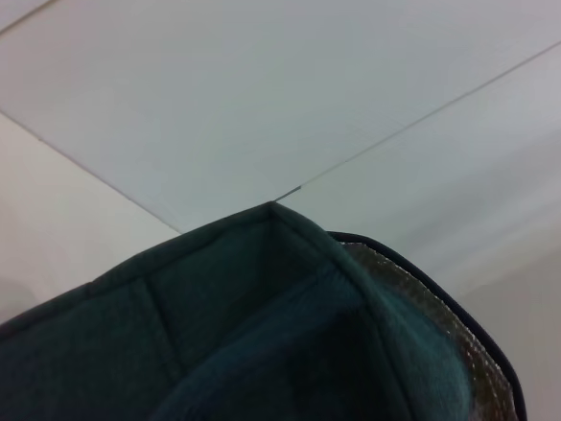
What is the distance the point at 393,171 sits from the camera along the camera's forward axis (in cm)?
76.7

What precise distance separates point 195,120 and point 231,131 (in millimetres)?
47

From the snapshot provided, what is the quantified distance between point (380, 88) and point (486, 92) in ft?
0.57

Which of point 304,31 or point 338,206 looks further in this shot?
point 338,206

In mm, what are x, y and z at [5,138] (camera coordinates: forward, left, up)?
(401, 187, 49)

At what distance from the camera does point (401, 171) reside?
2.551ft

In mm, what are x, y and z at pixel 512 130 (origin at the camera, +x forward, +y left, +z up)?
(819, -322, 111)

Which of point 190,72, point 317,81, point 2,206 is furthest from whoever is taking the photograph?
point 317,81

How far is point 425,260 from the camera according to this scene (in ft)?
3.97

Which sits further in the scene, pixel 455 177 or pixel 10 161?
pixel 455 177

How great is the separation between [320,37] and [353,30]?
3.1cm

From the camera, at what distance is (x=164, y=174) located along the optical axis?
55.8 cm

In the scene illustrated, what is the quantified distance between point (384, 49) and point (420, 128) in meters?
0.18

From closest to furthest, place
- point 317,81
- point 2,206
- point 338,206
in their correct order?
point 2,206 < point 317,81 < point 338,206

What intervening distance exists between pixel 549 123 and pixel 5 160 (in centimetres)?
73.9

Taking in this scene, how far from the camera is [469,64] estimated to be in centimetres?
62.1

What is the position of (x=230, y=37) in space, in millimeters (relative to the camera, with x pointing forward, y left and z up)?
(444, 38, 131)

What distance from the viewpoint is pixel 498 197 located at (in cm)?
105.0

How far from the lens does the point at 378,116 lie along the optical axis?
0.63 meters

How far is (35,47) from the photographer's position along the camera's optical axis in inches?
15.00

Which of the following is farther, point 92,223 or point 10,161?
point 92,223

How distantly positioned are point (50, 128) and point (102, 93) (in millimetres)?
49

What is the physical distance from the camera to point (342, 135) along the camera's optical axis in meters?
0.64
